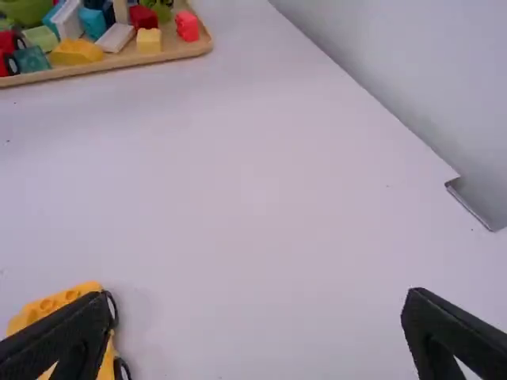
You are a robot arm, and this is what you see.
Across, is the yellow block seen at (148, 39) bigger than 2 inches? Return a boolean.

false

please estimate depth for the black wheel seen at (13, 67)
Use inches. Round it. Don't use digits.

fifteen inches

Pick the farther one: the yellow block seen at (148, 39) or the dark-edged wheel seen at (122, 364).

the yellow block

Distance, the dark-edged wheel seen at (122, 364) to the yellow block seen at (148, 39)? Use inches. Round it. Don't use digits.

sixteen inches

